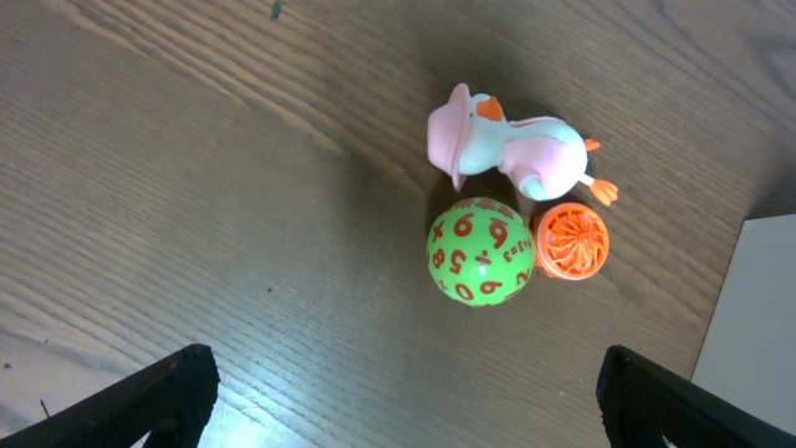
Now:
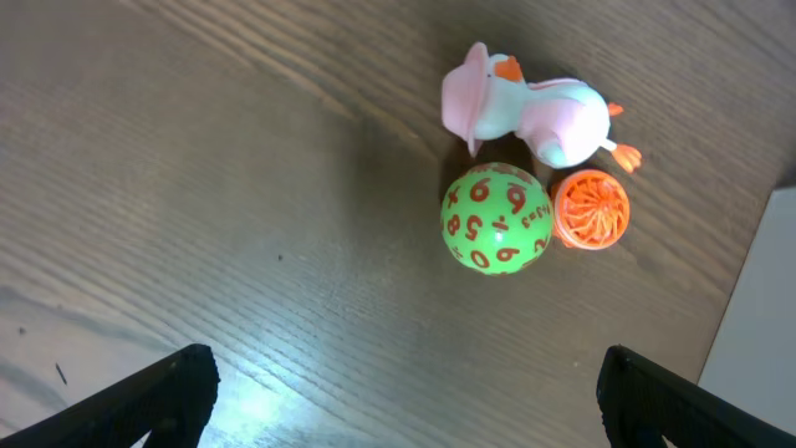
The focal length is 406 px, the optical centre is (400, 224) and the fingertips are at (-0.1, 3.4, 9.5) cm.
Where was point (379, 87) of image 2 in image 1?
[368, 124]
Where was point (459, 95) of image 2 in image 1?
[443, 133]
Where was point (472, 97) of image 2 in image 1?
[456, 136]
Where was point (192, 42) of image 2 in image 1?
[186, 81]
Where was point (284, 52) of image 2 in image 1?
[275, 91]
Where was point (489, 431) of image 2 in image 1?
out of view
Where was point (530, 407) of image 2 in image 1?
[517, 437]
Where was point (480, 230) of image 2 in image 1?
[464, 264]
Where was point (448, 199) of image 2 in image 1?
[433, 233]
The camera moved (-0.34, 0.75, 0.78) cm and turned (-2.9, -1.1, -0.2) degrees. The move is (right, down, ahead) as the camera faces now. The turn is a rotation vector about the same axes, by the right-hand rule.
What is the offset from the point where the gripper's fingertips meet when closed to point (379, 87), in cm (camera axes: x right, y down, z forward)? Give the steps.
In image 1: (368, 124)
Lens distortion: small
Without the rotation = (368, 124) rotated by (2.9, 1.1, 0.2) degrees = (376, 102)
Shift in y = 102 - 87 = 15 px
Pixels from centre = 102 - 224 = -122 px
Depth = (focal length * move down - pixels from centre * move ahead) / shift = (406 * 0.75 - (-122) * 0.78) / 15 = (304.5 - (-95.16)) / 15 = 399.66 / 15 = 26.6 cm
Right of the camera = (x - centre x) * depth / focal length = (379 - 400) * 26.6 / 406 = -1.4 cm
Down from the camera = (y - centre y) * depth / focal length = (87 - 224) * 26.6 / 406 = -9.0 cm
From the fingertips = (right, down, depth) - fingertips = (-1.4, -9.0, 26.6) - (-0.1, 3.4, 9.5) = (-1.3, -12.4, 17.1) cm
Between the fingers? no
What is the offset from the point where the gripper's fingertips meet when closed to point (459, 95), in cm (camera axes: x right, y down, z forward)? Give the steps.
In image 1: (443, 133)
Lens distortion: small
Without the rotation = (443, 133) rotated by (2.9, 1.1, 0.2) degrees = (452, 111)
Shift in y = 111 - 95 = 16 px
Pixels from centre = 111 - 224 = -113 px
Depth = (focal length * move down - pixels from centre * move ahead) / shift = (406 * 0.75 - (-113) * 0.78) / 16 = (304.5 - (-88.14)) / 16 = 392.64 / 16 = 24.5 cm
Right of the camera = (x - centre x) * depth / focal length = (459 - 400) * 24.5 / 406 = 3.6 cm
Down from the camera = (y - centre y) * depth / focal length = (95 - 224) * 24.5 / 406 = -7.8 cm
From the fingertips = (right, down, depth) - fingertips = (3.6, -7.8, 24.5) - (-0.1, 3.4, 9.5) = (3.7, -11.2, 15.0) cm
Between the fingers? no
